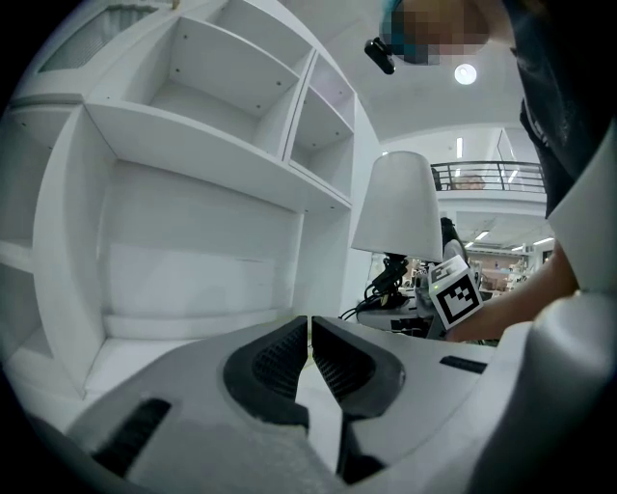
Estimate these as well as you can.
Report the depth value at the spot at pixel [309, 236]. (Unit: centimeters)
59.1
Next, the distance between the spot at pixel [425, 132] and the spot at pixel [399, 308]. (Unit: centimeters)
563.3
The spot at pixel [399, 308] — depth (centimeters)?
19.9
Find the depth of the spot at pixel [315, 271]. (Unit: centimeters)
55.3
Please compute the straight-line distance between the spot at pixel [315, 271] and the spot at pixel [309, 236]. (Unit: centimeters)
14.3
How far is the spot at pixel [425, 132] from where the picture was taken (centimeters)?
300.1
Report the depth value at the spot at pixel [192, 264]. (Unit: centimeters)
35.7
